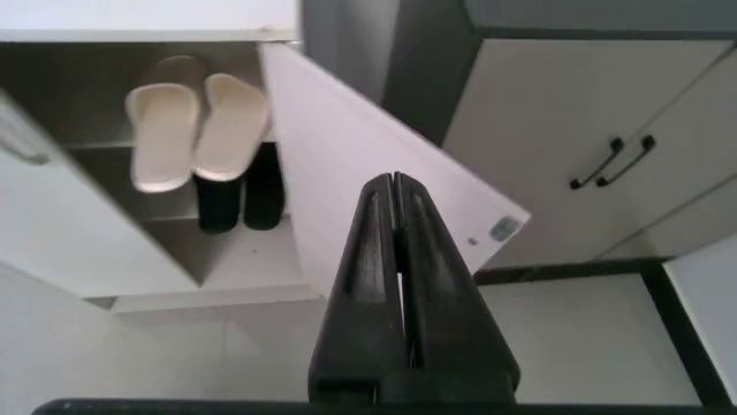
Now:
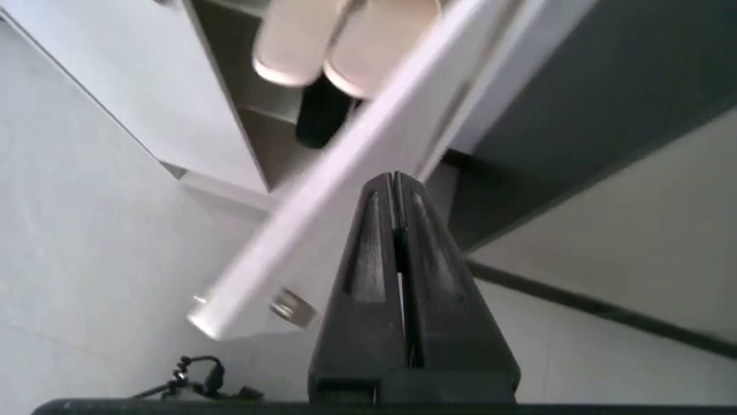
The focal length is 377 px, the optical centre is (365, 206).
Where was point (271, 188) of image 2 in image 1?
[200, 282]
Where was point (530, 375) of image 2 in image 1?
hidden
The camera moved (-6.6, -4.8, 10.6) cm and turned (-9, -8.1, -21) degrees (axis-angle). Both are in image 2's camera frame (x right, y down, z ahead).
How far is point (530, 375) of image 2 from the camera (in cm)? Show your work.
In image 1: hidden, so can't triangulate
Estimated depth ≈ 91.7 cm
